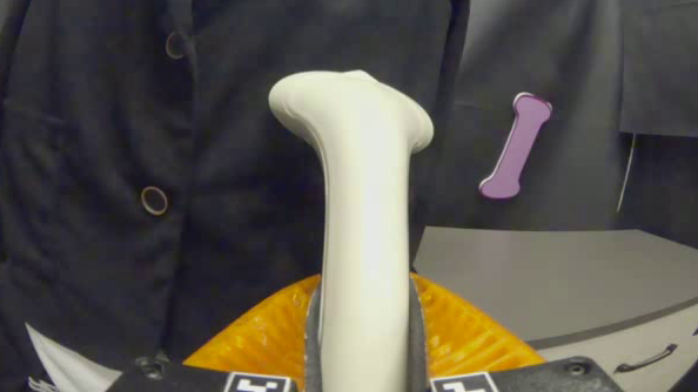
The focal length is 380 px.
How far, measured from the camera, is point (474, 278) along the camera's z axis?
1.152ft

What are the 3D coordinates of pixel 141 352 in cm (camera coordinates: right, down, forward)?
(-15.2, 14.3, 22.5)

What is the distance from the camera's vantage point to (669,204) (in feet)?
2.461

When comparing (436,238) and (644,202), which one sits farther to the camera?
(644,202)

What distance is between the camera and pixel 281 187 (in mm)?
251

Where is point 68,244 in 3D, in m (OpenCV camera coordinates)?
(-0.195, 0.052, 0.209)

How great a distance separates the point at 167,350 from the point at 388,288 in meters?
0.224

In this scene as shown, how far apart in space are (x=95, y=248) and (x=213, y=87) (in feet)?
0.504

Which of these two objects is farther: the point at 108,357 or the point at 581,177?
the point at 581,177

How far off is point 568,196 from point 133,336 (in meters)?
1.027

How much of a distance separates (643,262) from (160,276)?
0.548 metres

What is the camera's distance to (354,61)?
0.251 m

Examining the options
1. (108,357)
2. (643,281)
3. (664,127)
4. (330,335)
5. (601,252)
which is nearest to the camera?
(330,335)

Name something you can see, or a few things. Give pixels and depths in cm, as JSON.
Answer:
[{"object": "garment steamer", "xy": [361, 261], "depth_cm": 11.6}, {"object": "dark jacket", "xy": [220, 85], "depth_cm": 23.2}, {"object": "buttons", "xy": [154, 200], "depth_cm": 22.3}, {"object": "grey cabinet", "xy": [596, 284], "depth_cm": 33.4}]

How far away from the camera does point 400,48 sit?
25.9cm

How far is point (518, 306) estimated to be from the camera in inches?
11.52

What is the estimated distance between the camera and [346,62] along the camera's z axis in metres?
0.250

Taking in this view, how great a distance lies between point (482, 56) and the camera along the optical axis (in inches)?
30.97
